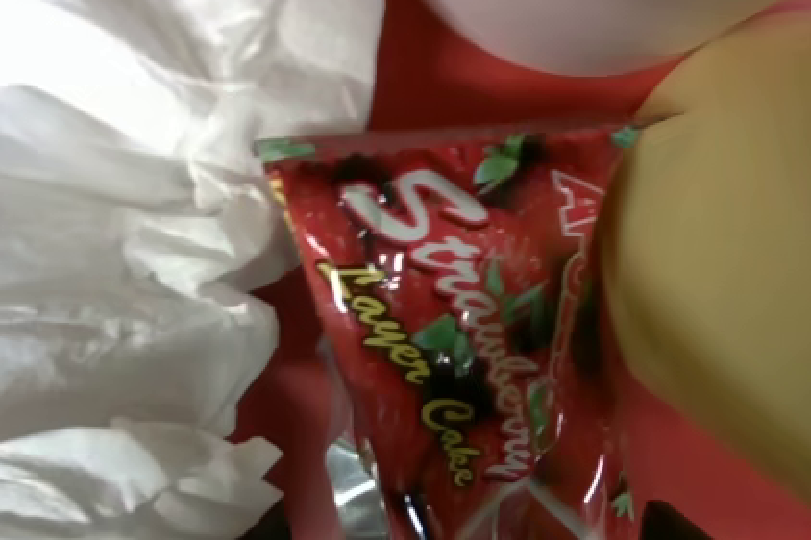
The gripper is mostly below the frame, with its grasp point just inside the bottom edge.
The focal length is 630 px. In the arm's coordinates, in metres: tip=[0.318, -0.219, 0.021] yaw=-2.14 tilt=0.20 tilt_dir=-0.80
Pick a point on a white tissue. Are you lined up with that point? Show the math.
White tissue: pixel (70, 235)
Where the gripper would land: (463, 531)
Error right in the image ≈ -0.047 m
Error up in the image ≈ 0.047 m
Image right, in the arm's axes = (cos(yaw), sin(yaw)) = (cos(-2.14), sin(-2.14)) = (-0.539, -0.842)
Image up, in the arm's axes = (-sin(yaw), cos(yaw)) = (0.842, -0.539)
Move = error right · image right + error up · image up = -0.047 · (-0.539, -0.842) + 0.047 · (0.842, -0.539) = (0.065, 0.014) m
New position = tip + move = (0.318, -0.219) + (0.065, 0.014) = (0.383, -0.205) m
Distance to move = √(0.065² + 0.014²) = 0.066 m
Lined up (within 0.02 m)? 0.066 ≥ 0.02, so no
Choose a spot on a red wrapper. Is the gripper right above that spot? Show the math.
Red wrapper: pixel (441, 220)
Where the gripper would land: (463, 531)
Error right in the image ≈ -0.002 m
Error up in the image ≈ 0.048 m
Image right, in the arm's axes = (cos(yaw), sin(yaw)) = (cos(-2.14), sin(-2.14)) = (-0.539, -0.842)
Image up, in the arm's axes = (-sin(yaw), cos(yaw)) = (0.842, -0.539)
Move = error right · image right + error up · image up = -0.002 · (-0.539, -0.842) + 0.048 · (0.842, -0.539) = (0.041, -0.024) m
New position = tip + move = (0.318, -0.219) + (0.041, -0.024) = (0.359, -0.243) m
Distance to move = √(0.041² + (-0.024)²) = 0.048 m
Lined up (within 0.02 m)? 0.048 ≥ 0.02, so no
